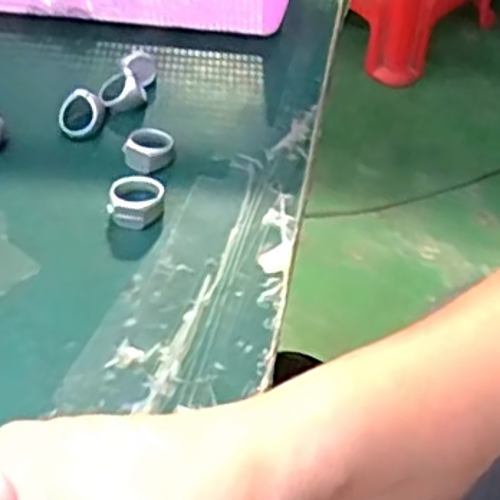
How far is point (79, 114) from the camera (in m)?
0.42
